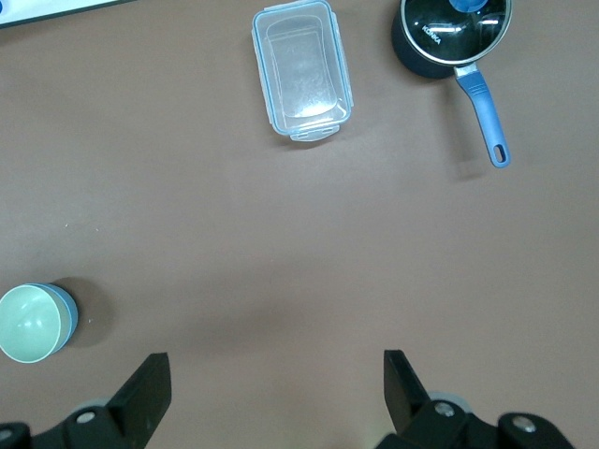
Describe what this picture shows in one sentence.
A black two-fingered gripper is above a plain brownish-grey surface holding a clear-lidded container, a saucepan with a glass lid, and stacked bowls or cups, with part of a pale object at the top left edge.
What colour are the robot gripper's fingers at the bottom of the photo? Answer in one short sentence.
The gripper's fingers are black.
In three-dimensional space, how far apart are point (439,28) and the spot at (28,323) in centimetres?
~88.1 cm
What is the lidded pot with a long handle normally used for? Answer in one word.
Cooking
